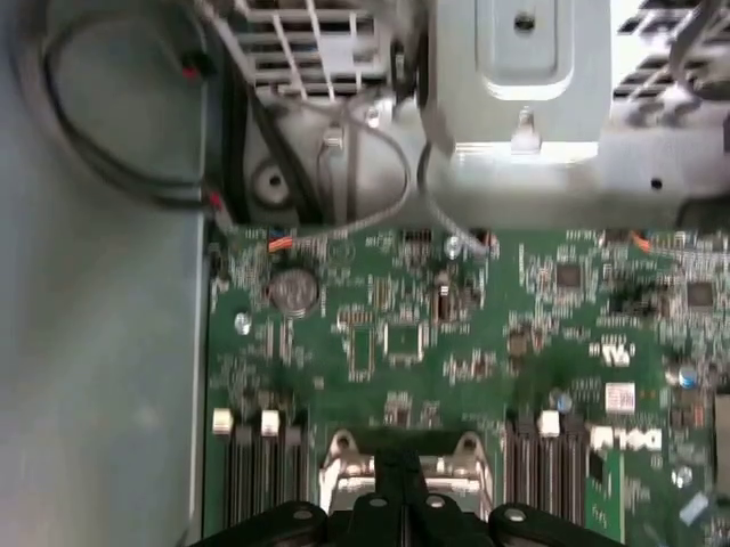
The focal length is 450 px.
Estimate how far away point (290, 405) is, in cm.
20.3
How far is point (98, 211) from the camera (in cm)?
13.1
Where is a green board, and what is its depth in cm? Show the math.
Location: (416, 335)
Opposite edges: (206, 378), (710, 390)
Apparent span = √((710 - 206)² + (390 - 378)²) = 504 px
Real span ≈ 22.5 cm
Depth = focal length × real span / apparent span = 450 × 22.5 / 504 = 20.1 cm
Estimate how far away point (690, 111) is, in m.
0.216
